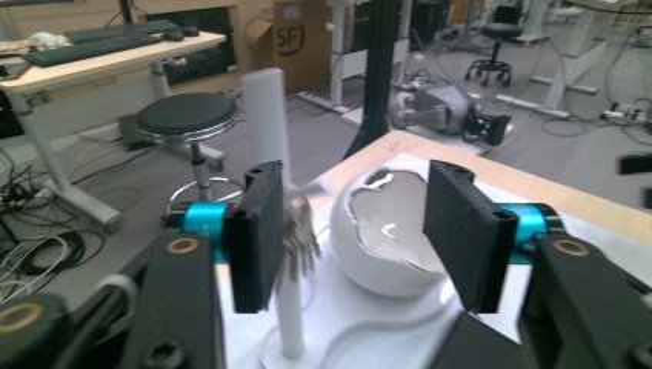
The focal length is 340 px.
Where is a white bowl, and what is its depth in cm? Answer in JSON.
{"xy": [411, 272], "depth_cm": 28.7}
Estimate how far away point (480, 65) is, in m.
2.837
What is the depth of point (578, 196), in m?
0.534
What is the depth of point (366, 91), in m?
1.369
